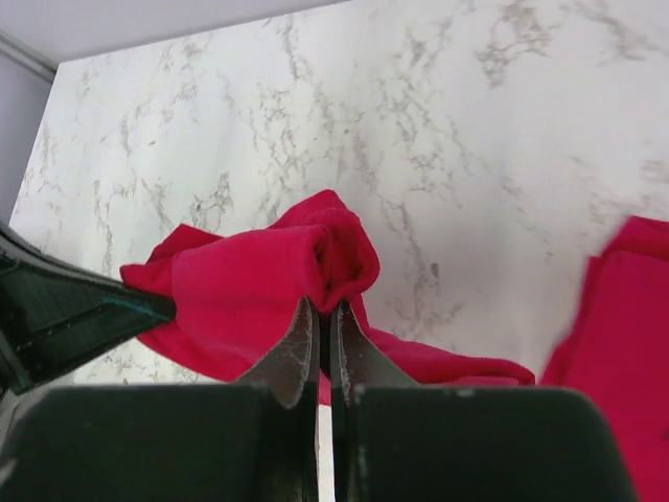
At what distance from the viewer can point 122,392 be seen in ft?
0.111

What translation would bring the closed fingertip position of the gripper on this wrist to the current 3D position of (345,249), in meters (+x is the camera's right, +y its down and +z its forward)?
(0.007, -0.022, 0.000)

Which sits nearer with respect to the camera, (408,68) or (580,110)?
(580,110)

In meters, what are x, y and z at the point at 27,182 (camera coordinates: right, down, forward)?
(-0.508, -0.116, 0.673)

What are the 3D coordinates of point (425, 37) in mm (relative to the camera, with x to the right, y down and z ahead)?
(99, -228, 431)

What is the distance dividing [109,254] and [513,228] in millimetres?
501

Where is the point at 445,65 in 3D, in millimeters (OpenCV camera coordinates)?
(115, -190, 414)

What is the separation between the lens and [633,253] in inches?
11.28

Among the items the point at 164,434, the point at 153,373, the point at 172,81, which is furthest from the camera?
the point at 172,81

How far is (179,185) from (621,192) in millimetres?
477

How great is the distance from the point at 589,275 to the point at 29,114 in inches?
35.12

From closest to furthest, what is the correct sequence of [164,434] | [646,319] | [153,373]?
[164,434], [646,319], [153,373]

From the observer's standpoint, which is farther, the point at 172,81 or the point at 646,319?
the point at 172,81

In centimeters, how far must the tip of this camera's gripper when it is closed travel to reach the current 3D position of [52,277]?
16.8

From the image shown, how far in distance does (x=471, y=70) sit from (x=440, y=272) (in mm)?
205

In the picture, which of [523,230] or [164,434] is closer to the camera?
[164,434]

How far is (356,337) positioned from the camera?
0.343 feet

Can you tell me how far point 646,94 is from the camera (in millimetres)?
334

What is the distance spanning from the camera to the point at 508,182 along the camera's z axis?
0.362m

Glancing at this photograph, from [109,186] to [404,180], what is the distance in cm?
43.3

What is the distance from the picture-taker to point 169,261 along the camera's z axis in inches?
9.80

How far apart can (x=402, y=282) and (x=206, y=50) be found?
0.437 meters

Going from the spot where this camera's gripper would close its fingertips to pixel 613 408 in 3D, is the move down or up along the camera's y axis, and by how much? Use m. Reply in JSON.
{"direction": "down", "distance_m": 0.083}

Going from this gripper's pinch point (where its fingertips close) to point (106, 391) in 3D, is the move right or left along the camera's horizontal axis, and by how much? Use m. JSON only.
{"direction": "left", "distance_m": 0.017}

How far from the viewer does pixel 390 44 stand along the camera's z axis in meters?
0.447

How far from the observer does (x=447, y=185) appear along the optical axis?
383 mm

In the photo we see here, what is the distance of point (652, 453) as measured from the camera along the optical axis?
25.9cm
